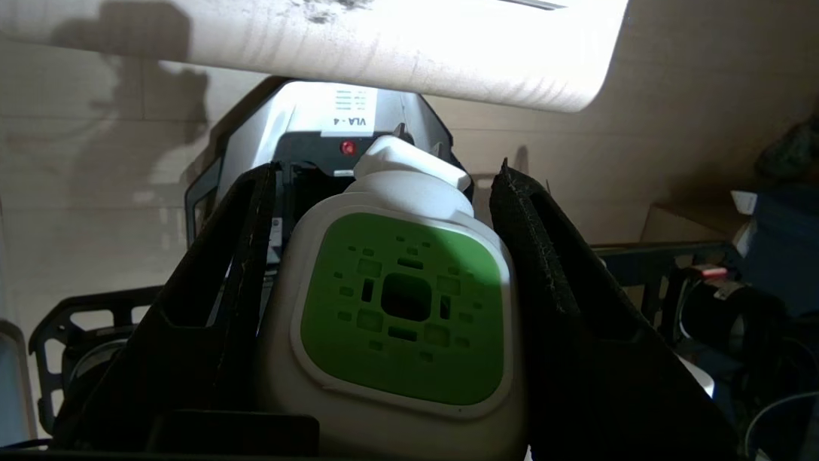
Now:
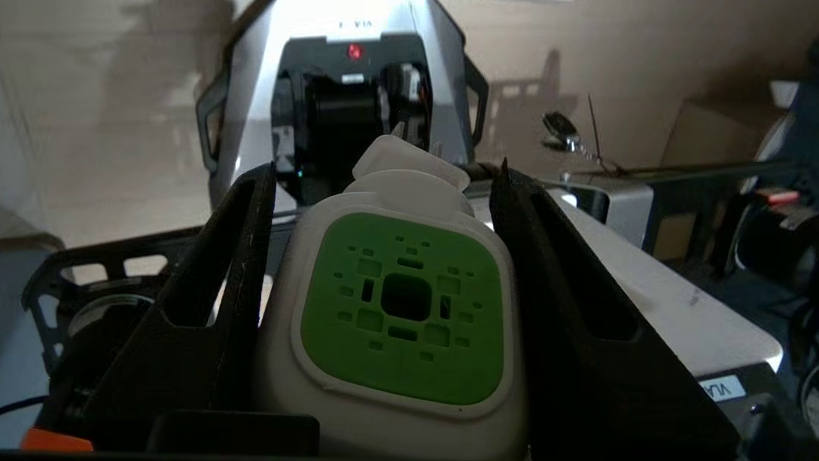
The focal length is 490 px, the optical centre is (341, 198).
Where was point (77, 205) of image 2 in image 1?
[43, 291]
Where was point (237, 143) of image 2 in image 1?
hidden
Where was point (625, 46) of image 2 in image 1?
[595, 152]
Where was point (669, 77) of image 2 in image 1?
[636, 182]
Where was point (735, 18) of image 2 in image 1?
[690, 131]
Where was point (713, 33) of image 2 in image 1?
[672, 144]
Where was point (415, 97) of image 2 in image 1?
hidden
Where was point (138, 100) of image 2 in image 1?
[122, 184]
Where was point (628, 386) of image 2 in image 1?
on the gripper
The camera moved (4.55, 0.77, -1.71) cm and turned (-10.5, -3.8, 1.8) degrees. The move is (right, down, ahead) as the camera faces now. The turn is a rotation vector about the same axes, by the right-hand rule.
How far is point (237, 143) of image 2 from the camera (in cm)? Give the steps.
Match in image 1: hidden, so can't triangulate
Estimated depth ~ 94.5 cm
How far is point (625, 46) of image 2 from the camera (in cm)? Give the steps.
Match in image 1: (595, 152)
Lens distortion: small
Without the rotation = (595, 152) rotated by (10.5, 3.8, -1.8) degrees = (645, 46)
Disparity in x = 645 - 625 = 20 px
Pixels from centre = 645 - 341 = 304 px
Depth = (focal length * move right - pixels from centre * move ahead) / disparity = (490 * 4.55 - 304 * (-1.71)) / 20 = (2229.5 - (-519.84)) / 20 = 2749.34 / 20 = 137.5 cm
